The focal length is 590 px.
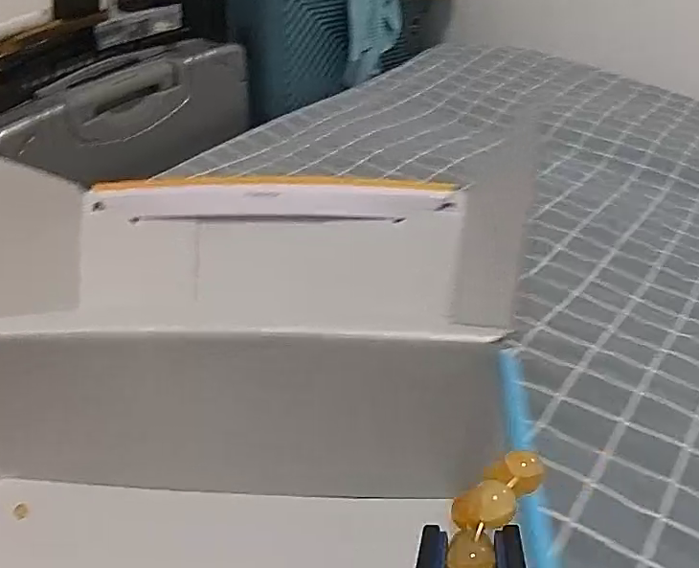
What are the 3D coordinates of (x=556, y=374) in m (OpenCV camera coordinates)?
(0.156, 0.066, 0.422)

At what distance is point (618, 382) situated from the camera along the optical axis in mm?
411

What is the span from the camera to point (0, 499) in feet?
1.07

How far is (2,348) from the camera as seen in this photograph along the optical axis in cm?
27.9

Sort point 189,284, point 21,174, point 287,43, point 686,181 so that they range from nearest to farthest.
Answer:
point 21,174 → point 189,284 → point 686,181 → point 287,43

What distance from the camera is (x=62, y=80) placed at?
0.75 m

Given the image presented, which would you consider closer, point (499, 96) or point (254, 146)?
point (254, 146)

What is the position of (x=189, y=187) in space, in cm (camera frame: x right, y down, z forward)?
(-14.2, -8.7, 50.2)

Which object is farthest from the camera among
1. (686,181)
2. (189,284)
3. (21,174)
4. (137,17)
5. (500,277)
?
(137,17)

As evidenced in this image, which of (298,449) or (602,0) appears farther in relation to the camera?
(602,0)

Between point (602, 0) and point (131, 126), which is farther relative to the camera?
point (602, 0)

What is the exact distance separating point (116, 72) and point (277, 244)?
50.2 cm

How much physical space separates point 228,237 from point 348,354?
265mm

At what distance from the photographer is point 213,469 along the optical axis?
32.0cm

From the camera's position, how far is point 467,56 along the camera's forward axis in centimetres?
109.5

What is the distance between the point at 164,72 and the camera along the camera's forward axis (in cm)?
81.0

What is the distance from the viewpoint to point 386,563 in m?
0.29

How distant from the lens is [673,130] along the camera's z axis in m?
0.84

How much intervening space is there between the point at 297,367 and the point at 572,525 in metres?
0.18

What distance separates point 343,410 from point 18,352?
17.9 cm

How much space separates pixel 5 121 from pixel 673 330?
82.5 cm

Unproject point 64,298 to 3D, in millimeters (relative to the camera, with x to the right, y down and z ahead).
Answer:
(-253, 1, 481)

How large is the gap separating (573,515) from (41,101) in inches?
31.57
